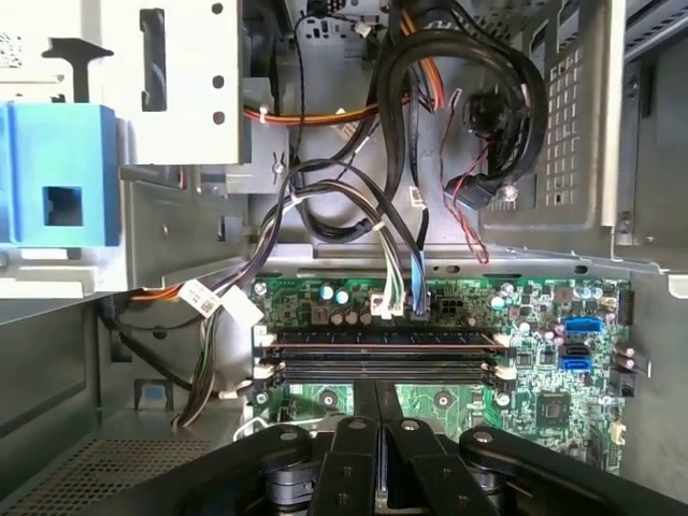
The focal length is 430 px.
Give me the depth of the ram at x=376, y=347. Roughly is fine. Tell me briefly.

Roughly 260 mm.

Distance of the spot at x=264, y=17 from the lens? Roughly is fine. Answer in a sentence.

It's about 203 mm away.

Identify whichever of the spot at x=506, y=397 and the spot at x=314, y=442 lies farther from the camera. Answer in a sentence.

My answer is the spot at x=506, y=397.

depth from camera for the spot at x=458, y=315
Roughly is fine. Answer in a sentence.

Its depth is about 271 mm.

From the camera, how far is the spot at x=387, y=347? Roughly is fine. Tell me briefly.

Estimated at 263 mm.

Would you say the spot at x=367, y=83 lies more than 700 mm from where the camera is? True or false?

False.

